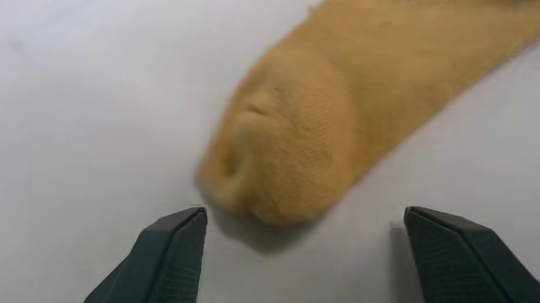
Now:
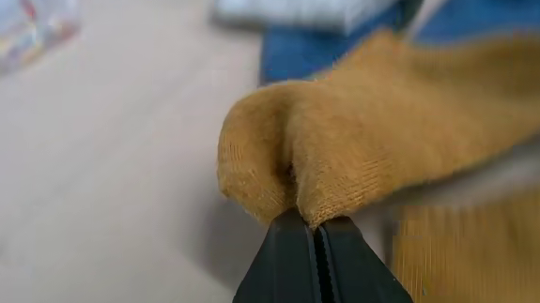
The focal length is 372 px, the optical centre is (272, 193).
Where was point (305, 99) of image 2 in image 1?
moved
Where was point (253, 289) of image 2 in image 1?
on the gripper
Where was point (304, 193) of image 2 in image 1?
moved
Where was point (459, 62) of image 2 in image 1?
out of view
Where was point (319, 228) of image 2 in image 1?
on the gripper
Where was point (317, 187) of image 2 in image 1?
moved
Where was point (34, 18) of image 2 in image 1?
out of view
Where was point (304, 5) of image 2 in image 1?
out of view
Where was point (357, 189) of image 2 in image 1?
moved
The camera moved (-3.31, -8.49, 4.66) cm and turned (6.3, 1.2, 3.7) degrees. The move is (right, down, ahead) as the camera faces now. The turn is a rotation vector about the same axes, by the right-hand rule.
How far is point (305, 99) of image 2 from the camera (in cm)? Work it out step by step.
Same point in image 1: it moved, so can't triangulate
Estimated depth: about 10.6 cm
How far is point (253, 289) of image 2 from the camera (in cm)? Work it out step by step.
Same point in image 1: it moves with the camera, so can't triangulate
Estimated depth: about 6.7 cm
